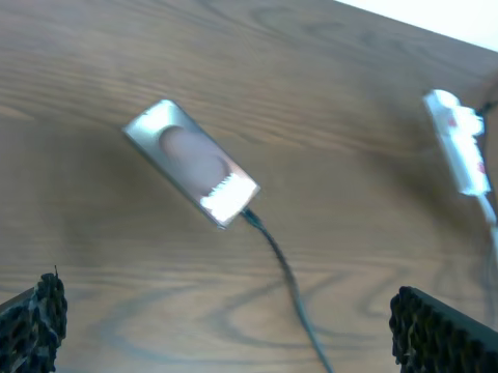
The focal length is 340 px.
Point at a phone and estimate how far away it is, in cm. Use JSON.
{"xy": [167, 136], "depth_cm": 39.7}
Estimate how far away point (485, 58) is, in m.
0.827
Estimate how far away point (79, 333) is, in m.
0.298
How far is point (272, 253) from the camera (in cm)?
40.1
